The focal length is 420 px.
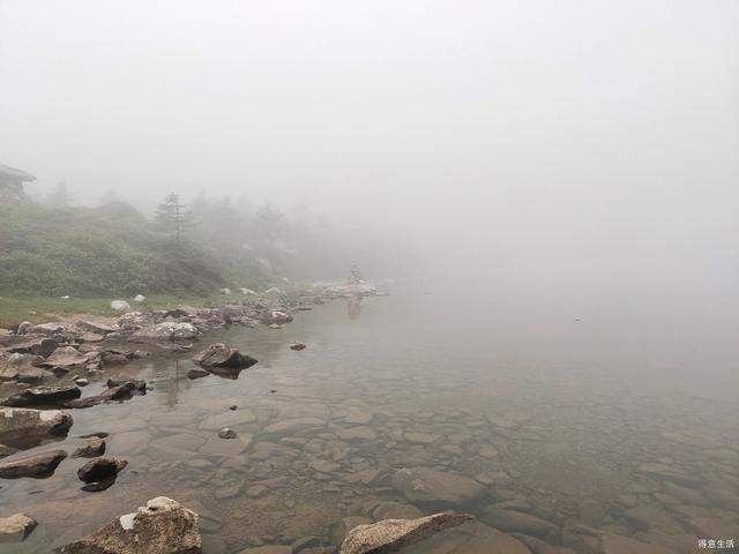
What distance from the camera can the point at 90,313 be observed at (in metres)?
22.3

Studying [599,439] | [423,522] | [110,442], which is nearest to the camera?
[423,522]

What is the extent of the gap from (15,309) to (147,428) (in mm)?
15147

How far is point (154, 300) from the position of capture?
28328 millimetres

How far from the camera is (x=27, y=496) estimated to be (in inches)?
265

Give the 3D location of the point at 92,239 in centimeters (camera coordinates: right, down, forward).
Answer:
(-2143, -291, 3253)

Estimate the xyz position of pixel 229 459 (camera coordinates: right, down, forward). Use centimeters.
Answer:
(-287, 374, 858)

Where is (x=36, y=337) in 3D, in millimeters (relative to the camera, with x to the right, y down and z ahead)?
(-13021, 2370, 16406)

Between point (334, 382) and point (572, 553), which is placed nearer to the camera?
point (572, 553)

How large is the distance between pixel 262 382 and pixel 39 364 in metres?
7.06

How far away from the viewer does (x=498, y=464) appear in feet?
29.6

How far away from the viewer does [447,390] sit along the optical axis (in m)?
14.7

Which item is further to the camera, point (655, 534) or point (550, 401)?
point (550, 401)

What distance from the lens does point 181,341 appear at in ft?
65.5

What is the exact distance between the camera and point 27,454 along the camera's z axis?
8.15m

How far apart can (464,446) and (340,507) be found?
396 cm

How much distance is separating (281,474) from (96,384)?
808 cm

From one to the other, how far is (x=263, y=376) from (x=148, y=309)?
14.1 metres

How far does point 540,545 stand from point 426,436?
4268mm

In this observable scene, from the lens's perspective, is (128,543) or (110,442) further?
(110,442)

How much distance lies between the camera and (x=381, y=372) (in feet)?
55.4

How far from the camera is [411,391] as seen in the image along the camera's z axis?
47.1 feet

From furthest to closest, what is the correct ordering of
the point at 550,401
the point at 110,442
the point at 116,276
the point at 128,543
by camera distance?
the point at 116,276 → the point at 550,401 → the point at 110,442 → the point at 128,543
